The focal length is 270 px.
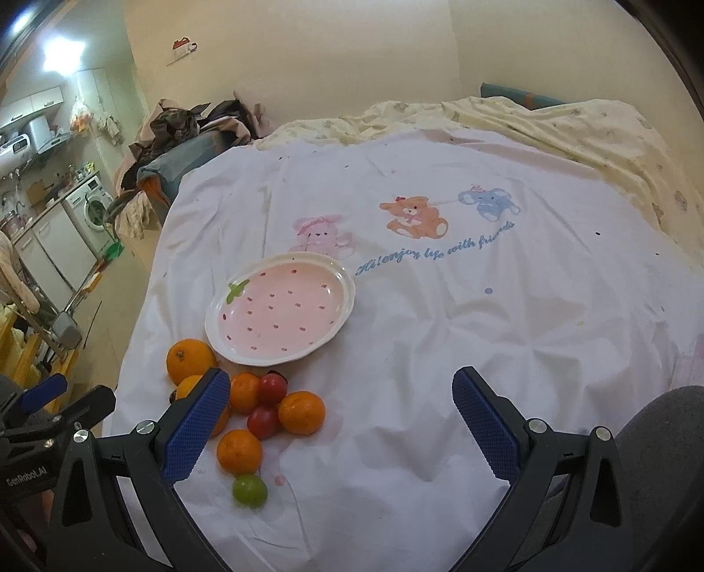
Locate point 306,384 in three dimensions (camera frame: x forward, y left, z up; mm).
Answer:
(269, 36, -95)

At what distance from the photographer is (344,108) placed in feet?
4.58

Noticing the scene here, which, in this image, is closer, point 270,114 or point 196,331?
point 196,331

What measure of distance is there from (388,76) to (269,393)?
1787mm

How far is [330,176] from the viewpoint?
0.62m

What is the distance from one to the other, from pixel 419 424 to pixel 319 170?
639 mm

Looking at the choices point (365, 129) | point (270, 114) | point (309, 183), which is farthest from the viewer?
point (270, 114)

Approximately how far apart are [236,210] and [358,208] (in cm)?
28.3

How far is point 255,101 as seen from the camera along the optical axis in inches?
45.92

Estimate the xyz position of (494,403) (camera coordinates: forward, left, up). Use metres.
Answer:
(0.077, -0.052, -0.038)

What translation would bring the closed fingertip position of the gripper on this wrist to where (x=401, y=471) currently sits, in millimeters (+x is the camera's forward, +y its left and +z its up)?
(49, -46, -105)

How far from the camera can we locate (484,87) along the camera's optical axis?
1045 mm

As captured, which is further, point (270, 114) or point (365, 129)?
point (270, 114)

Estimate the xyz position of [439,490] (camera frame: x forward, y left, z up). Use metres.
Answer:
(0.162, -0.077, -0.155)

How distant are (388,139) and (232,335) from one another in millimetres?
777

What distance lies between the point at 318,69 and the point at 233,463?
1786 millimetres

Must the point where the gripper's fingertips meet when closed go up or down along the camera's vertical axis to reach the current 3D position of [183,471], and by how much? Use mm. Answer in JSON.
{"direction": "down", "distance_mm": 21}

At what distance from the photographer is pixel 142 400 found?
24.7 centimetres

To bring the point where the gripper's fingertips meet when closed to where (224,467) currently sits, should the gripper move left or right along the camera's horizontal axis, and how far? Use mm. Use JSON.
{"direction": "left", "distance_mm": 105}

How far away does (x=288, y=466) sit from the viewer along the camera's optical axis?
198 mm

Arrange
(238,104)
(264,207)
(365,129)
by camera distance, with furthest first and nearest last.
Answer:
(238,104) > (365,129) > (264,207)

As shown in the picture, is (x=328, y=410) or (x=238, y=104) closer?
(x=328, y=410)

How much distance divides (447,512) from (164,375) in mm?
338

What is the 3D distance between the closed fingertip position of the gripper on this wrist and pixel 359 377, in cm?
14.2

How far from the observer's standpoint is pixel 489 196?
0.45 metres

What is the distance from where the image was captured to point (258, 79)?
1.17 metres

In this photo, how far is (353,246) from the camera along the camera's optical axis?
417 millimetres
